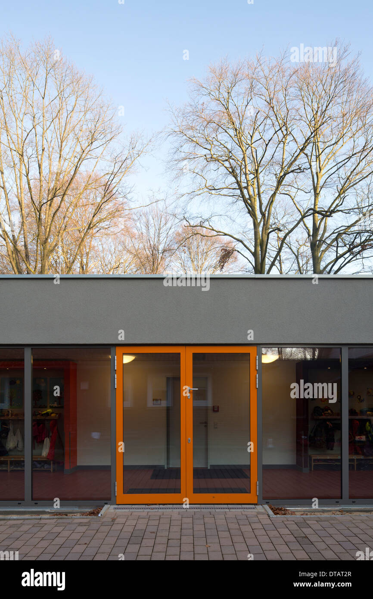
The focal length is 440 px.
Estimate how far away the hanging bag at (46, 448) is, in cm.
657.8
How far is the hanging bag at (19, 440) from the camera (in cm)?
657.0
